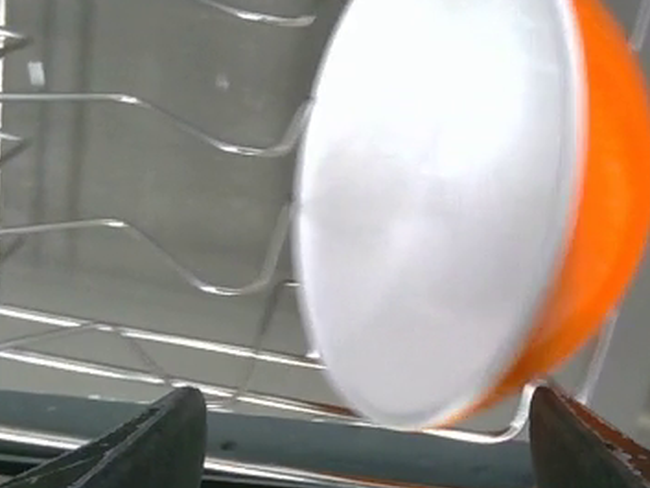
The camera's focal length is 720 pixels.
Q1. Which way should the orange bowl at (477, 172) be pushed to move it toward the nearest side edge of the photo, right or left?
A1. right

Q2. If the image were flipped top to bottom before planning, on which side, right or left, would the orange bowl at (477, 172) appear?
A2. right

